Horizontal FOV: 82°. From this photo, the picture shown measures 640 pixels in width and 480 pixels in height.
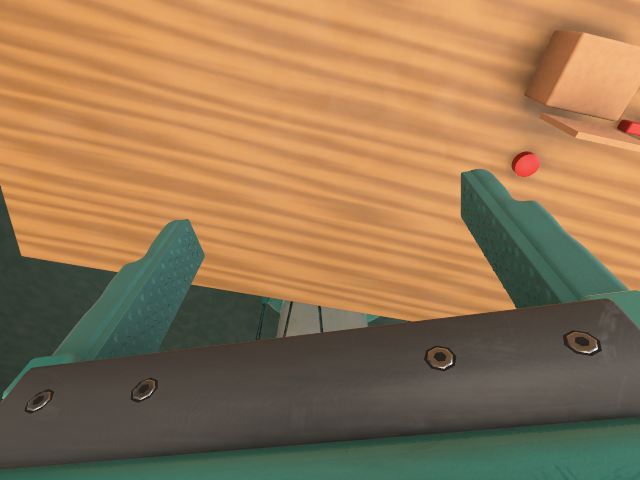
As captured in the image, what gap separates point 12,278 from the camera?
4.795 ft

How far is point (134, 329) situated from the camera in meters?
0.110

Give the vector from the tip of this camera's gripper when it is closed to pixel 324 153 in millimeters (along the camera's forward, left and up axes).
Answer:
(192, -3, 72)

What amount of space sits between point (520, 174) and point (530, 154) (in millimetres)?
19

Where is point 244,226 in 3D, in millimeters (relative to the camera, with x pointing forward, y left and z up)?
(390, 80, 14)

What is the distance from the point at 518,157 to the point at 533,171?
0.76 inches

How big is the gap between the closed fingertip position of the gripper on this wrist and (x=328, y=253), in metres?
0.255

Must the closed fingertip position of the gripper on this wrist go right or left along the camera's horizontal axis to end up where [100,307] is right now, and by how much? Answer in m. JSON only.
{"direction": "left", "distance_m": 0.067}

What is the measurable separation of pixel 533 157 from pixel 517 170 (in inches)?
0.65

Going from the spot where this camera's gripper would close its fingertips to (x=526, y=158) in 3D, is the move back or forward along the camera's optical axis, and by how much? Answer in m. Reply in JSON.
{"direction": "forward", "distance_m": 0.180}

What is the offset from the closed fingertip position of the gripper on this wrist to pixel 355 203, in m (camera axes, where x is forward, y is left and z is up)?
(0.219, -0.035, 0.027)

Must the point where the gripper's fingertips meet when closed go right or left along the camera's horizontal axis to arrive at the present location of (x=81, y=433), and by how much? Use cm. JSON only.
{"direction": "left", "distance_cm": 4.0}

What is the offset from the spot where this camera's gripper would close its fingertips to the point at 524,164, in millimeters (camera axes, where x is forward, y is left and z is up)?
(182, -185, 59)

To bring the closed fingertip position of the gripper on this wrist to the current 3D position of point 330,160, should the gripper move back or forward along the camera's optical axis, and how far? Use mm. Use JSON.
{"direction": "forward", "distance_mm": 195}

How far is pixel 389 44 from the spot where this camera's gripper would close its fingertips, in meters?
0.211

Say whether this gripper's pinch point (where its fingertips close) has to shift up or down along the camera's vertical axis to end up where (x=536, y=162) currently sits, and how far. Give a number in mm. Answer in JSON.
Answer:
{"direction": "up", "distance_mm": 61}

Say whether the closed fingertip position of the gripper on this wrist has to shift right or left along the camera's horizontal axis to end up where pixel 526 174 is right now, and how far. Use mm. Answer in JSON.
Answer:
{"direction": "right", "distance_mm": 190}

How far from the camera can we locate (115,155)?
1.151 ft

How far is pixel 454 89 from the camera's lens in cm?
31.1

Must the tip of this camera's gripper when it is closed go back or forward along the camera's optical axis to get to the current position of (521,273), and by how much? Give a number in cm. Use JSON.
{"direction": "back", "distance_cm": 5.7}
